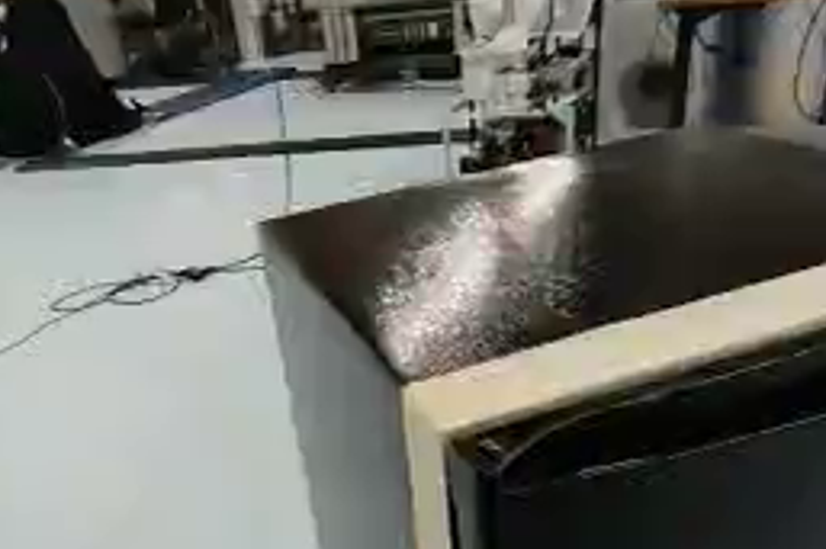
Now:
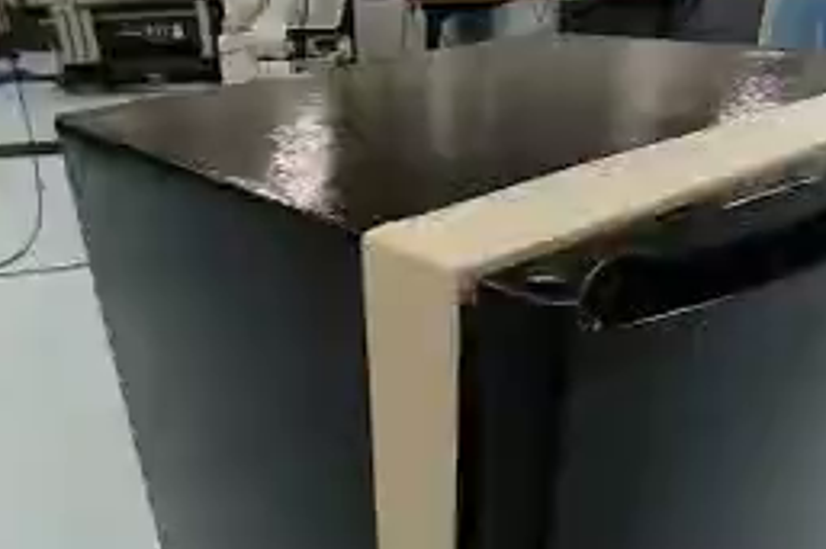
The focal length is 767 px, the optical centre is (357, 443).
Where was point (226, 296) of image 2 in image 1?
[345, 389]
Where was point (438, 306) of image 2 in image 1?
[439, 447]
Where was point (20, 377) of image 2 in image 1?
[251, 365]
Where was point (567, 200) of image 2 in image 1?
[560, 368]
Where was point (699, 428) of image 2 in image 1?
[647, 547]
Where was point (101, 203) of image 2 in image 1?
[281, 293]
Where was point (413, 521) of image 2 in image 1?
out of view
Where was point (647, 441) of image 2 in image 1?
out of view
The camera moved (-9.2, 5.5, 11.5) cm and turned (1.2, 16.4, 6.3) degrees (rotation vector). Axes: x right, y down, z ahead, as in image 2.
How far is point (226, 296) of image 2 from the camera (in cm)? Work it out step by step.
Same point in image 1: (345, 389)
Lens distortion: small
Corrected for the turn = (345, 389) rotated by (-1.2, -16.4, -6.3) degrees = (113, 417)
Parallax in y = 417 - 296 = 121 px
Pixels from centre = 417 - 443 = -26 px
Depth = (focal length * move down - pixels from centre * move ahead) / parallax = (767 * 5.5 - (-26) * 11.5) / 121 = (4218.5 - (-299)) / 121 = 4517.5 / 121 = 37.3 cm
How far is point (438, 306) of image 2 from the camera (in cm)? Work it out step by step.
Same point in image 1: (439, 447)
Lens distortion: small
Corrected for the turn = (439, 447) rotated by (-1.2, -16.4, -6.3) degrees = (219, 466)
Parallax in x = 219 - 438 = -219 px
Pixels from centre = 219 - 357 = -138 px
Depth = (focal length * move right - pixels from centre * move ahead) / parallax = (767 * (-9.2) - (-138) * 11.5) / (-219) = (-7056.4 - (-1587)) / (-219) = -5469.4 / (-219) = 25.0 cm
